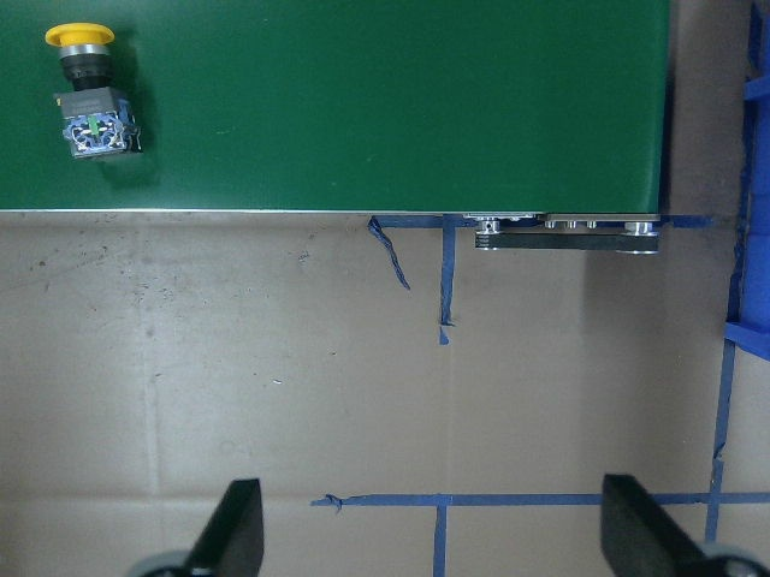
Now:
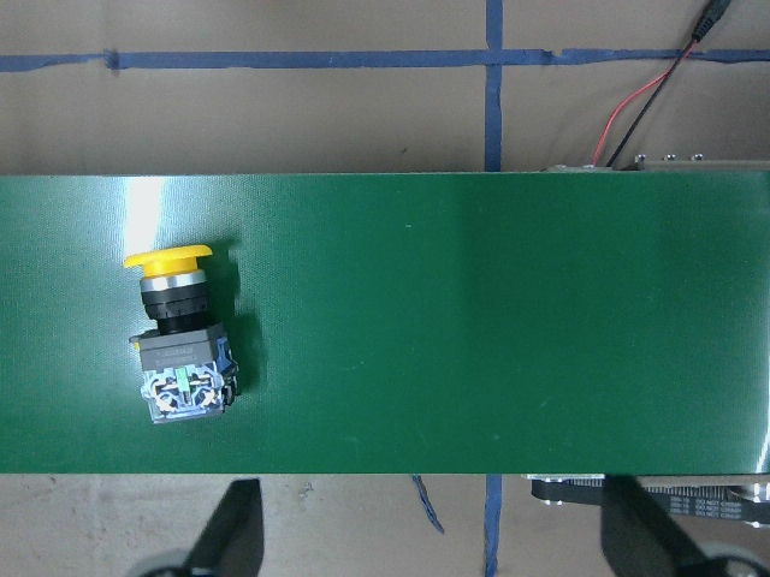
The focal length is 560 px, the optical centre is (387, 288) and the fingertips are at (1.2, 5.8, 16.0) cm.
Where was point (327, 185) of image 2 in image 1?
out of view
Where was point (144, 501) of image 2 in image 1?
[178, 265]
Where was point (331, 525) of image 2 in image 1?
[323, 284]
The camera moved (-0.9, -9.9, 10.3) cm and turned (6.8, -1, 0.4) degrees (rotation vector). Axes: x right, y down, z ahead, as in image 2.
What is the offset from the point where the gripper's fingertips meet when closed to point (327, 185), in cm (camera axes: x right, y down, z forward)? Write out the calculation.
Match in image 1: out of view, so can't triangulate
Estimated depth ≈ 27.8 cm
Right of the camera = (x − centre x) × depth / focal length = (327 − 387) × 27.8 / 560 = -3.0 cm
Down from the camera = (y − centre y) × depth / focal length = (185 − 288) × 27.8 / 560 = -5.1 cm
From the fingertips = (right, down, depth) − fingertips = (-3.0, -5.1, 27.8) − (1.2, 5.8, 16.0) = (-4.2, -10.9, 11.8) cm
Between the fingers? no
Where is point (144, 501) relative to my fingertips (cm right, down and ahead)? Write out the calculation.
Match in image 1: (178, 265)
Lens distortion: small
Without the rotation = (178, 265) rotated by (-6.8, 1, -0.4) degrees = (189, 333)
Shift in y = 333 − 501 = -168 px
Pixels from centre = 333 − 288 = 45 px
Depth = (focal length × move down − pixels from centre × move ahead) / shift = (560 × (-9.9) − 45 × 10.3) / (-168) = (-5544 − 463.5) / (-168) = -6007.5 / (-168) = 35.8 cm
Right of the camera = (x − centre x) × depth / focal length = (144 − 387) × 35.8 / 560 = -15.5 cm
Down from the camera = (y − centre y) × depth / focal length = (501 − 288) × 35.8 / 560 = 13.6 cm
From the fingertips = (right, down, depth) − fingertips = (-15.5, 13.6, 35.8) − (1.2, 5.8, 16.0) = (-16.7, 7.8, 19.8) cm
Between the fingers? no
